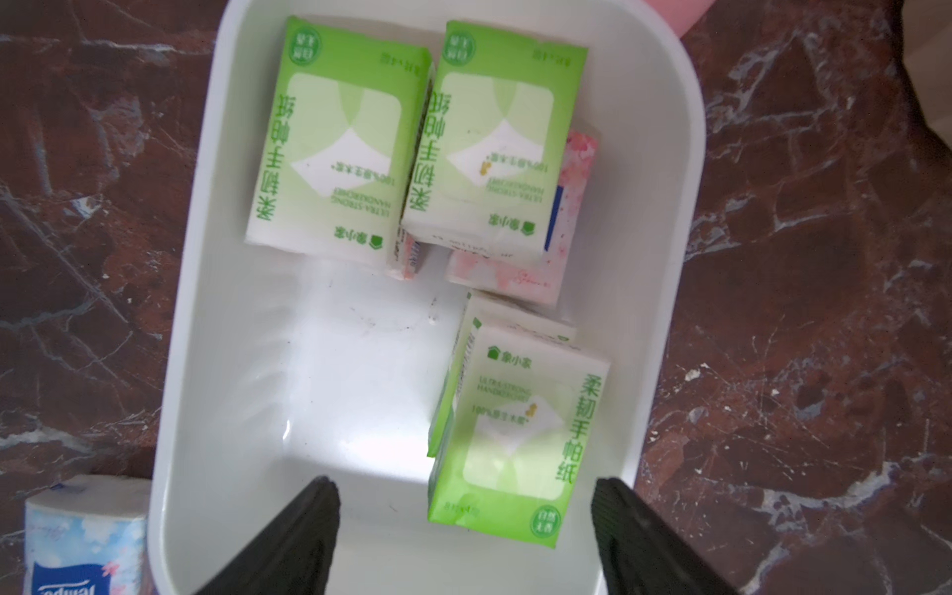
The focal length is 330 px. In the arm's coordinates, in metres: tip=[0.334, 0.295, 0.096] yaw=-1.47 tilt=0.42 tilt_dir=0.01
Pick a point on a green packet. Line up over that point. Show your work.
Green packet: pixel (352, 88)
Going straight down, the gripper lands at: (464, 445)
Error right in the picture ≈ -0.039 m
Error up in the picture ≈ 0.115 m
Picture right, in the arm's axes = (cos(yaw), sin(yaw)) = (cos(-1.47), sin(-1.47)) = (0.101, -0.995)
Picture up, in the arm's axes = (-sin(yaw), cos(yaw)) = (0.995, 0.101)
Move = error right × picture right + error up × picture up = -0.039 × (0.101, -0.995) + 0.115 × (0.995, 0.101) = (0.110, 0.050) m
Target = tip + move = (0.334, 0.295) + (0.110, 0.050) = (0.444, 0.345) m
Distance to move = √(0.110² + 0.050²) = 0.121 m
Lined up to begin with (within 0.02 m)? 0.121 ≥ 0.02, so no
